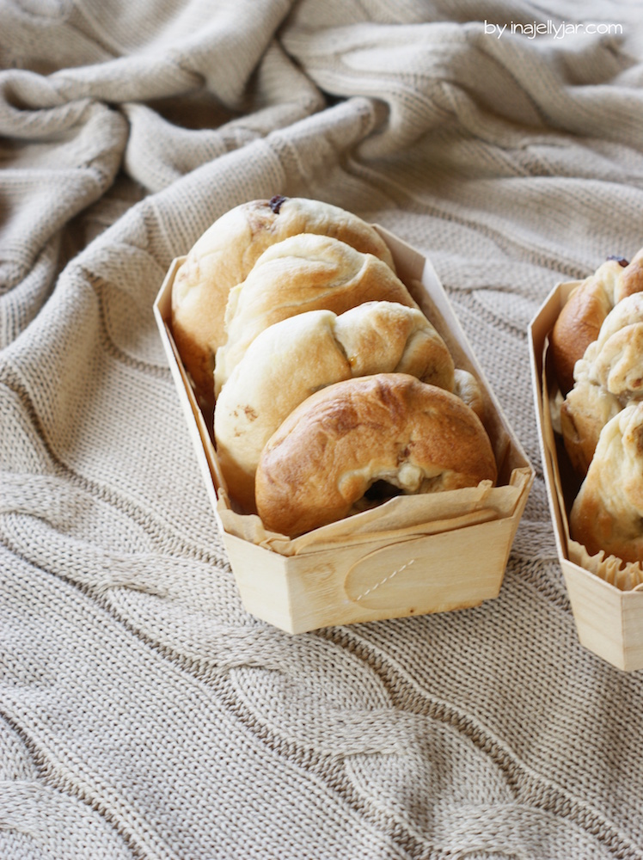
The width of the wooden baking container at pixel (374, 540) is 4.4 inches.
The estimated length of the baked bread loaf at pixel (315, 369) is 3.5 inches.
